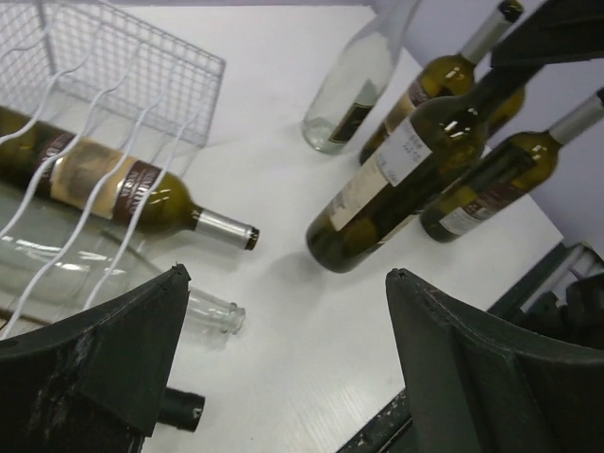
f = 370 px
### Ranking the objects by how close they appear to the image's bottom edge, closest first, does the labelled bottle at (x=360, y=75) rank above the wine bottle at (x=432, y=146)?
No.

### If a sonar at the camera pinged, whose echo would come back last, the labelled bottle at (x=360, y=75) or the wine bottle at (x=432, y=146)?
The labelled bottle.

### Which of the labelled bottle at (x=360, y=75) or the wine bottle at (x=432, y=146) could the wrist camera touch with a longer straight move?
The labelled bottle.

